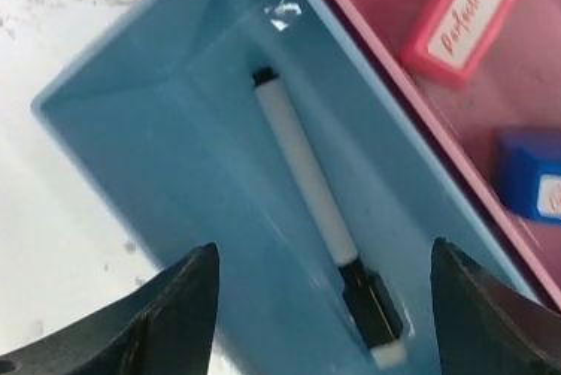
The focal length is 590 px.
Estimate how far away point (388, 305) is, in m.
0.211
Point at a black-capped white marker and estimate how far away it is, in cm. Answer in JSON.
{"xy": [375, 315], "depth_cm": 20.6}
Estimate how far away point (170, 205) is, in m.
0.167
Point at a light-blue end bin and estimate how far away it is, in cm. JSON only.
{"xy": [157, 114], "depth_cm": 19.1}
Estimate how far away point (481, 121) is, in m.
0.198
